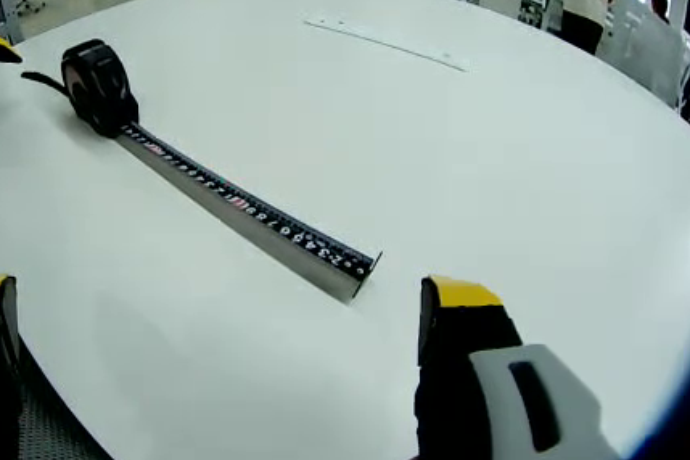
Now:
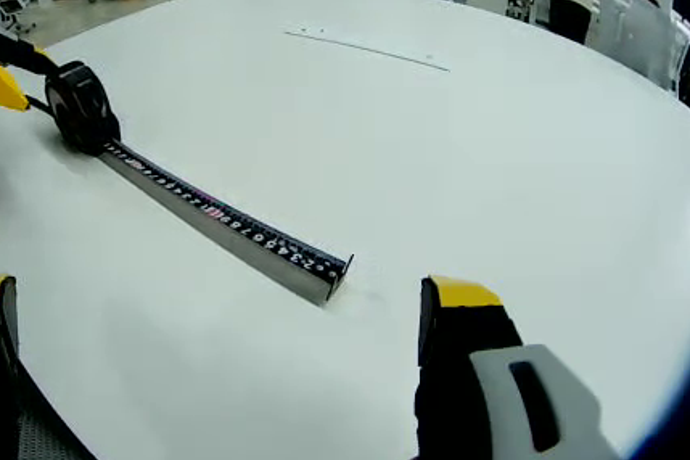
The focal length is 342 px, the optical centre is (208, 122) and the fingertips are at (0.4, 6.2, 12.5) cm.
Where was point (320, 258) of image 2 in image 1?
[348, 254]
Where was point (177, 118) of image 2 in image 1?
[196, 103]
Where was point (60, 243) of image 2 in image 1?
[74, 227]
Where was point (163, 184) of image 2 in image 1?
[184, 170]
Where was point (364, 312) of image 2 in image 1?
[377, 308]
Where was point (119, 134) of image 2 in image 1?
[138, 116]
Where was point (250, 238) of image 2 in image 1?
[276, 231]
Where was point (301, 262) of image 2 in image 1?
[329, 258]
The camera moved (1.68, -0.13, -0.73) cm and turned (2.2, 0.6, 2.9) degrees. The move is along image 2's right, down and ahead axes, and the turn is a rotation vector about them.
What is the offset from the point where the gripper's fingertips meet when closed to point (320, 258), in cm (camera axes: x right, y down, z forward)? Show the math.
Match in image 1: (348, 254)
Lens distortion: too large to triangulate
Depth by eye: about 18.8 cm
Right of the camera: about 6.8 cm
Down from the camera: about 8.2 cm
From the fingertips = (right, down, depth) - fingertips = (6.8, 8.2, 18.8) - (0.4, 6.2, 12.5) = (6.4, 2.0, 6.3) cm
Would closing now pinch that exact spot? no
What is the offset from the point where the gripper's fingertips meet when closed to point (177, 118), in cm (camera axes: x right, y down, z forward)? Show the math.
Match in image 1: (196, 103)
Lens distortion: small
Corrected for the turn = (196, 103) rotated by (-2.2, -0.6, -2.9) degrees = (192, 117)
Shift in x = 192 - 177 = 15 px
Pixels from centre = 192 - 208 = -16 px
Depth = (focal length * move right - pixels from centre * move ahead) / shift = (342 * 1.68 - (-16) * (-0.73)) / 15 = (574.56 - 11.68) / 15 = 562.88 / 15 = 37.5 cm
Right of the camera = (x - centre x) * depth / focal length = (177 - 208) * 37.5 / 342 = -3.4 cm
Down from the camera = (y - centre y) * depth / focal length = (118 - 122) * 37.5 / 342 = -0.4 cm
From the fingertips = (right, down, depth) - fingertips = (-3.4, -0.4, 37.5) - (0.4, 6.2, 12.5) = (-3.8, -6.6, 25.0) cm
Would closing now pinch that exact spot? no
